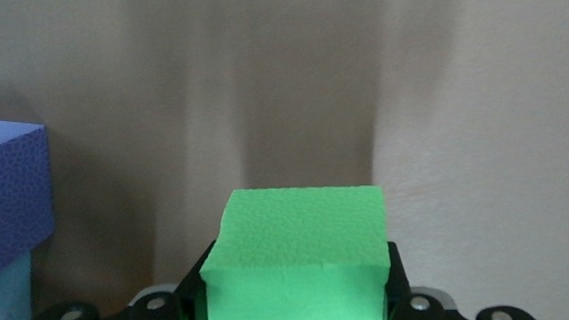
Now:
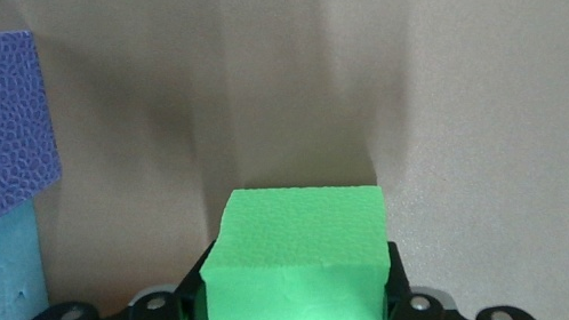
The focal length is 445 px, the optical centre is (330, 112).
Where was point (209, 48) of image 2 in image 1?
[176, 163]
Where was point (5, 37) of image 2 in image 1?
[24, 137]
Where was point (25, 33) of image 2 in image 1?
[40, 129]
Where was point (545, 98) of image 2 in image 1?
[433, 248]
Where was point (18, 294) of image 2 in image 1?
[8, 315]
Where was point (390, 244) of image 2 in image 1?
on the gripper
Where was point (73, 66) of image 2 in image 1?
[73, 156]
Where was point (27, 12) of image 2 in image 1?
[45, 111]
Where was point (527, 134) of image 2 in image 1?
[415, 271]
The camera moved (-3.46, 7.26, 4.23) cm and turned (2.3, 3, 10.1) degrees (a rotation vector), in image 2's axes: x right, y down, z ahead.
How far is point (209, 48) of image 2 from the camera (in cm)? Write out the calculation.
In image 1: (176, 163)
Lens distortion: small
Without the rotation = (176, 163) rotated by (-2.3, -3, -10.1) degrees = (162, 211)
Shift in y = 211 - 48 = 163 px
Pixels from centre = 211 - 112 = 99 px
Depth = (focal length * move down - pixels from centre * move ahead) / shift = (445 * 7.26 - 99 * 4.23) / 163 = (3230.7 - 418.77) / 163 = 2811.93 / 163 = 17.3 cm
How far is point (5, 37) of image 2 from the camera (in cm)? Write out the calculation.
In image 1: (24, 137)
Lens distortion: small
Without the rotation = (24, 137) rotated by (-2.3, -3, -10.1) degrees = (-2, 214)
Shift in y = 214 - 37 = 177 px
Pixels from centre = 214 - 112 = 102 px
Depth = (focal length * move down - pixels from centre * move ahead) / shift = (445 * 7.26 - 102 * 4.23) / 177 = (3230.7 - 431.46) / 177 = 2799.24 / 177 = 15.8 cm
